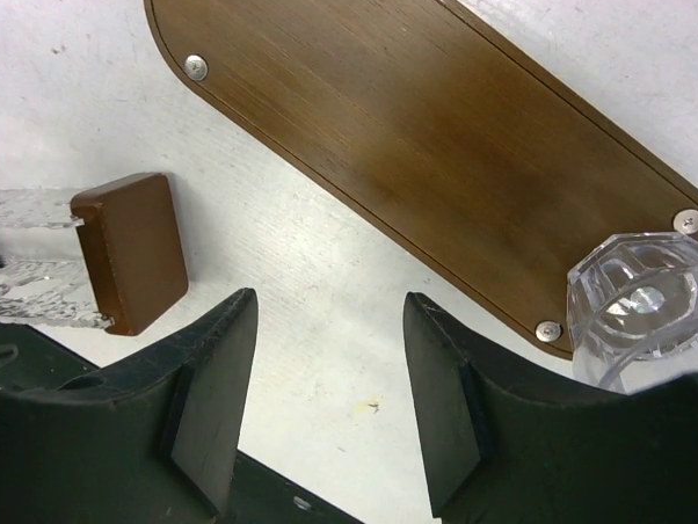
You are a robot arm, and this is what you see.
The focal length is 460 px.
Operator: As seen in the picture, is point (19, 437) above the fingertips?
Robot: No
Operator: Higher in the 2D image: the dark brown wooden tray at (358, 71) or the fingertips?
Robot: The dark brown wooden tray at (358, 71)
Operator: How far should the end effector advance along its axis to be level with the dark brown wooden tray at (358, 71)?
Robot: 4.2 inches
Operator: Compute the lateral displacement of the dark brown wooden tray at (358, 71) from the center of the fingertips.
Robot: Right 0.5 inches
